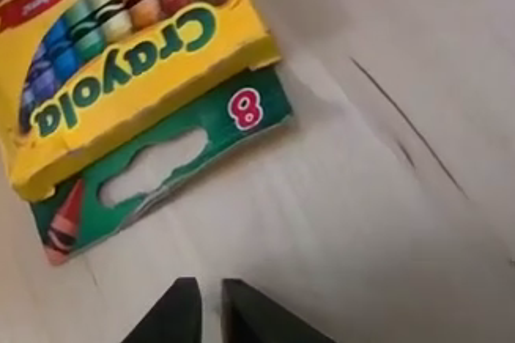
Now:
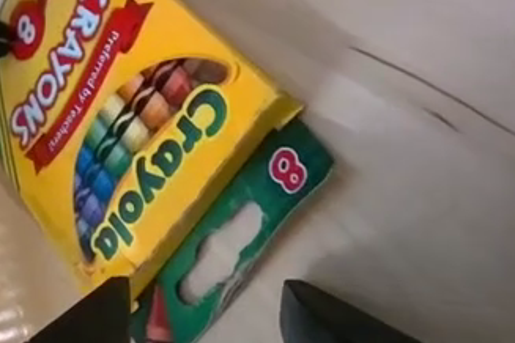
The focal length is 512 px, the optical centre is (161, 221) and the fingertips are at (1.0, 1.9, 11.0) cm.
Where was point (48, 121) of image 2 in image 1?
out of view
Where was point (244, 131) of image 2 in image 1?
[223, 55]
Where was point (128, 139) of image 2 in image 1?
[108, 28]
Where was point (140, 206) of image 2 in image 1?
[96, 95]
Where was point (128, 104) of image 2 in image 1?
out of view
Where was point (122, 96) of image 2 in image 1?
out of view
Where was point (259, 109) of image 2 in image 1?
[244, 40]
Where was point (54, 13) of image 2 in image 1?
out of view
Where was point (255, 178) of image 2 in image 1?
[213, 108]
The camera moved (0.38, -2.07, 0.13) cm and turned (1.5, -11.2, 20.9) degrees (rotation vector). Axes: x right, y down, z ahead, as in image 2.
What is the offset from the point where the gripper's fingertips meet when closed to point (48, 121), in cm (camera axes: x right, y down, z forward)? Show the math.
In image 1: out of view, so can't triangulate
Depth ≈ 14.5 cm
Right of the camera = (x - centre x) * depth / focal length = (48 - 161) * 14.5 / 512 = -3.2 cm
Down from the camera = (y - centre y) * depth / focal length = (121 - 221) * 14.5 / 512 = -2.8 cm
Offset = (right, down, depth) - fingertips = (-3.2, -2.8, 14.5) - (1.0, 1.9, 11.0) = (-4.2, -4.7, 3.5) cm
Between the fingers? no
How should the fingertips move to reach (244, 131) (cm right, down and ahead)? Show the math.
In image 1: (223, 55)
Lens distortion: small
Without the rotation = (223, 55) rotated by (-1.5, 11.2, -20.9) degrees = (261, 35)
Shift in y = 35 - 131 = -96 px
Pixels from centre = 35 - 221 = -186 px
Depth = (focal length * move down - pixels from centre * move ahead) / shift = (512 * (-2.07) - (-186) * 0.13) / (-96) = (-1059.84 - (-24.18)) / (-96) = -1035.66 / (-96) = 10.8 cm
Right of the camera = (x - centre x) * depth / focal length = (244 - 161) * 10.8 / 512 = 1.8 cm
Down from the camera = (y - centre y) * depth / focal length = (131 - 221) * 10.8 / 512 = -1.9 cm
Offset = (right, down, depth) - fingertips = (1.8, -1.9, 10.8) - (1.0, 1.9, 11.0) = (0.8, -3.8, -0.2) cm
Between the fingers? no
